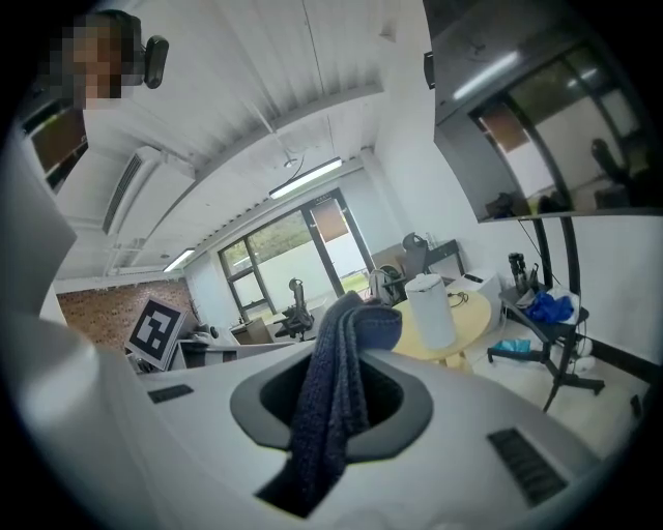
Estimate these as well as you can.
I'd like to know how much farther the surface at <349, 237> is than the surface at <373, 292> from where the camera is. 5.5 ft.
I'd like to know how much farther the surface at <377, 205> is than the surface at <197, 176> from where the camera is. 4.7 ft.
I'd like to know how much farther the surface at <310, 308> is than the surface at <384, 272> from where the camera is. 3.7 ft.
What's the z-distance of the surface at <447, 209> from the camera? 4.6 ft.
